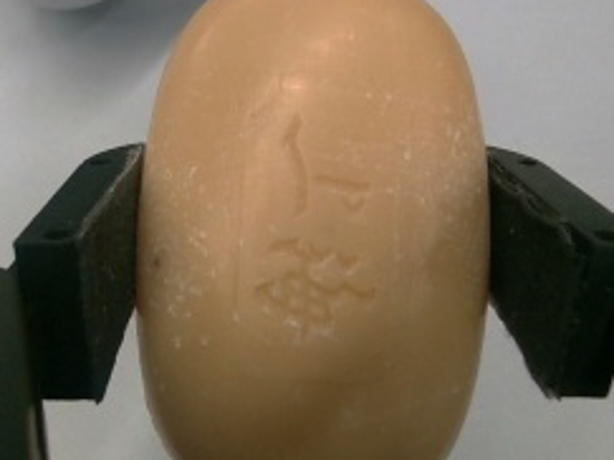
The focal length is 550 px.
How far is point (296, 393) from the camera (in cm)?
7.9
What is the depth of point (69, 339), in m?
0.08
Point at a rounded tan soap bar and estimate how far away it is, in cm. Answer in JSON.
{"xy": [314, 198], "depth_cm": 8.1}
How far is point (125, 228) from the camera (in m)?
0.09
